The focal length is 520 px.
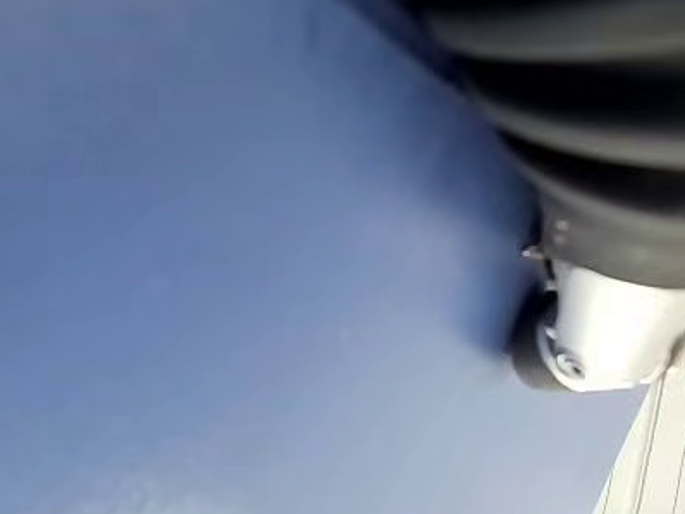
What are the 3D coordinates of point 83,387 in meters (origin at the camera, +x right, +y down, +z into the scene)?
(-0.031, 0.016, 0.059)

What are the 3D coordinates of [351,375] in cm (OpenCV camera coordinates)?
(0.1, 1.9, 8.4)

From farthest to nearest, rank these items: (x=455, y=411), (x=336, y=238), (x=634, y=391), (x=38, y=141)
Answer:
1. (x=634, y=391)
2. (x=455, y=411)
3. (x=336, y=238)
4. (x=38, y=141)

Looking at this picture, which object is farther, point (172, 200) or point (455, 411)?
point (455, 411)

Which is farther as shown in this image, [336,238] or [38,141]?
[336,238]

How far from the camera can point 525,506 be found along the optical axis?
0.122 metres

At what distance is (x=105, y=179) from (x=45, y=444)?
0.106 ft

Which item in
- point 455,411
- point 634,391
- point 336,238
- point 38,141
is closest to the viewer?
point 38,141

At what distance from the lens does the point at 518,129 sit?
0.068 metres

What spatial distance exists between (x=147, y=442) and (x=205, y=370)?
0.012 m

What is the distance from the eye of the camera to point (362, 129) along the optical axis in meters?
0.077

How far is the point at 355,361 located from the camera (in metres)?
0.084

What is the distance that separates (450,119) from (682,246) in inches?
1.55

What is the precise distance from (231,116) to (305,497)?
5.9 cm

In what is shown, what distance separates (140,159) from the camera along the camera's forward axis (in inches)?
2.33

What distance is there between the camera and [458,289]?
0.310ft

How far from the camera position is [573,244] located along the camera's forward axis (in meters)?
0.081

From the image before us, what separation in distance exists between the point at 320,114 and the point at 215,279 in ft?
0.088

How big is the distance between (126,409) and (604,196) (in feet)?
0.245

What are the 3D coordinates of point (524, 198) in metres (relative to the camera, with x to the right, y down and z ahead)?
(0.032, -0.010, 0.099)

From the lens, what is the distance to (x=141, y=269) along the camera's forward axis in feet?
0.200

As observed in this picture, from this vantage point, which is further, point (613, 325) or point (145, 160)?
point (613, 325)

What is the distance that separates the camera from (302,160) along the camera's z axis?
0.236 ft
